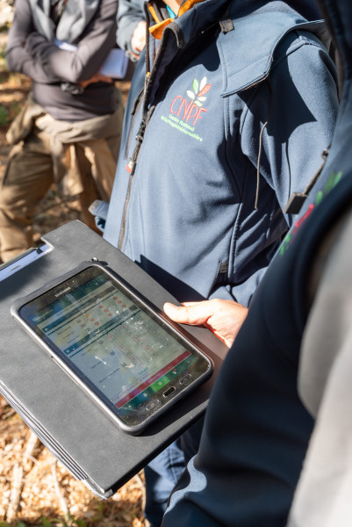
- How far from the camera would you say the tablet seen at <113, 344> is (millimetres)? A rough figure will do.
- approx. 962 millimeters
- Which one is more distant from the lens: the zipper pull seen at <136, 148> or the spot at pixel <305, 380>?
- the zipper pull seen at <136, 148>
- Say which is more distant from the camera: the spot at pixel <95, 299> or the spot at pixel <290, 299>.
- the spot at pixel <95, 299>
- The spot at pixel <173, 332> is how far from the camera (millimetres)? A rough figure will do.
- approx. 984 millimeters
